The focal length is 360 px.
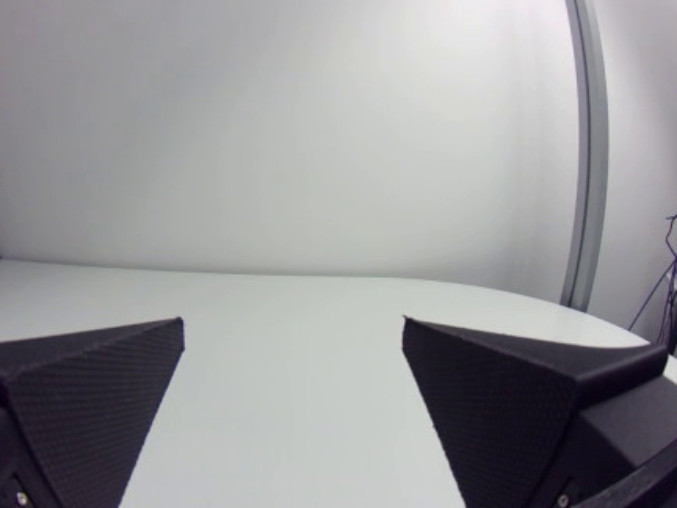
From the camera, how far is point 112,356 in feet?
0.215

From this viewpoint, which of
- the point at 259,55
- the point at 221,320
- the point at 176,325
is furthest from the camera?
the point at 259,55

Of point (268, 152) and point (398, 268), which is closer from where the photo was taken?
point (268, 152)

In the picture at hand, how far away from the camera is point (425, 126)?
0.748 metres

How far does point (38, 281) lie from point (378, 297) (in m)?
0.770

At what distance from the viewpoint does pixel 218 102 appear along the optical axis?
0.700m

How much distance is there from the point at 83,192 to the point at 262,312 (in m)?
0.583

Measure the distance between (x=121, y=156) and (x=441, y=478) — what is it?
2.838 ft

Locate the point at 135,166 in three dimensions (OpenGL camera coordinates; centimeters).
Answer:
(-47.1, 20.2, -72.0)

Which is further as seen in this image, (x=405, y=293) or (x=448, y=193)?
(x=448, y=193)

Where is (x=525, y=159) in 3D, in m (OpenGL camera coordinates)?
(0.474, 0.227, -0.784)

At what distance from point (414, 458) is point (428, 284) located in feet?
1.666

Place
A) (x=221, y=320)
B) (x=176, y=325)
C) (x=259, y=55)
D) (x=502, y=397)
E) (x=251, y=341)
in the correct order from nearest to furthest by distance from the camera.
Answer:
(x=502, y=397) → (x=176, y=325) → (x=251, y=341) → (x=221, y=320) → (x=259, y=55)

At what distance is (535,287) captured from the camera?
2.875ft

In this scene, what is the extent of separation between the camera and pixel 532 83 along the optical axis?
735 mm

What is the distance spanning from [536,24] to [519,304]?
0.718 m

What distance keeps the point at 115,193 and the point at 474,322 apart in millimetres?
825

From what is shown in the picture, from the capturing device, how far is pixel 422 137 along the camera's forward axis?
0.755 metres

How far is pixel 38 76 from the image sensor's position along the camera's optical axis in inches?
24.31

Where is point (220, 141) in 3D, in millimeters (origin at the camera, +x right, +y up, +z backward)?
(-256, 245, -724)

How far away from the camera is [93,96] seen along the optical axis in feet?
2.164

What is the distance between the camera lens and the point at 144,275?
2.393ft

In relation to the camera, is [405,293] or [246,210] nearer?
[405,293]
